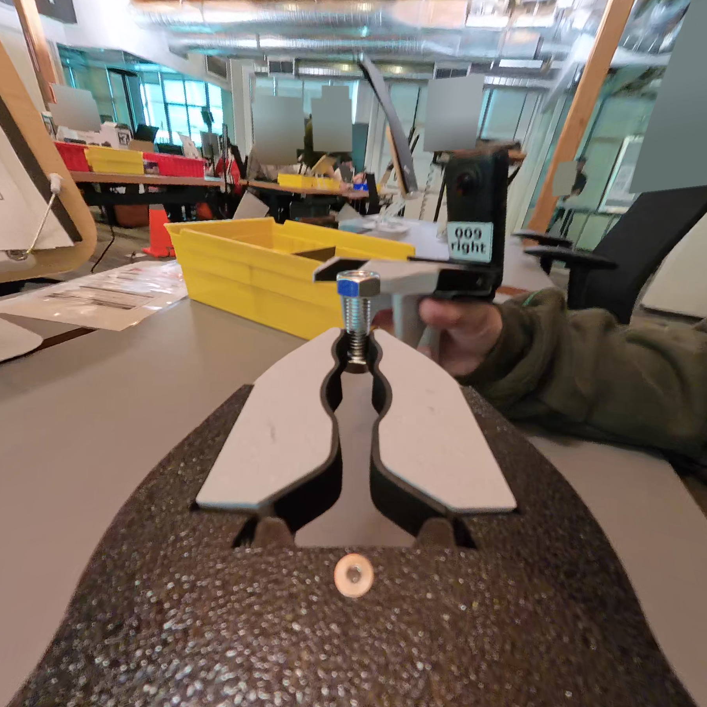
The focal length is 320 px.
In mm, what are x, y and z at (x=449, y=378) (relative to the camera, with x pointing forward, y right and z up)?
(97, 30, -8)

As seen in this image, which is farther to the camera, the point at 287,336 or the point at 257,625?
the point at 287,336

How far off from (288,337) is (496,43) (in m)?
6.180

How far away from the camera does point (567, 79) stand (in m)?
4.403

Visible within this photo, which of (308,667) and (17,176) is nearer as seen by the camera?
(308,667)

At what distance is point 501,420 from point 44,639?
0.673 feet

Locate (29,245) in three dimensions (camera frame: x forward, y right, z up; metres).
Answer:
(0.257, -0.259, 0.087)

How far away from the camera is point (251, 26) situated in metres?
4.932

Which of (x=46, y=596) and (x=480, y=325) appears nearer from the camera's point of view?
(x=46, y=596)

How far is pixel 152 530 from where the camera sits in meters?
0.058

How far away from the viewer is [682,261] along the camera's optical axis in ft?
10.212

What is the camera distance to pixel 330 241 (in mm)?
542

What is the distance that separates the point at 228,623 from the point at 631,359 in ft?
1.108

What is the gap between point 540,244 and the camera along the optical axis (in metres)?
1.328

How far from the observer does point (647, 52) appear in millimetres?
3479

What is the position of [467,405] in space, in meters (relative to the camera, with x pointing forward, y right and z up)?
(0.087, 0.032, -0.014)

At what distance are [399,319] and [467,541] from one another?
5.78 inches

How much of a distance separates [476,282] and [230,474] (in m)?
0.187

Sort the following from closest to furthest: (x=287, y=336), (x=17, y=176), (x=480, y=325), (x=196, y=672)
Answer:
1. (x=196, y=672)
2. (x=480, y=325)
3. (x=17, y=176)
4. (x=287, y=336)

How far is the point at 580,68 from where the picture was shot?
13.520ft

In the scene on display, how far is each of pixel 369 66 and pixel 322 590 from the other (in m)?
1.501

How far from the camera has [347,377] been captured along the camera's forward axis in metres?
0.334

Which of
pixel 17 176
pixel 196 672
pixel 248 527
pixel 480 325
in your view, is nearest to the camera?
pixel 196 672
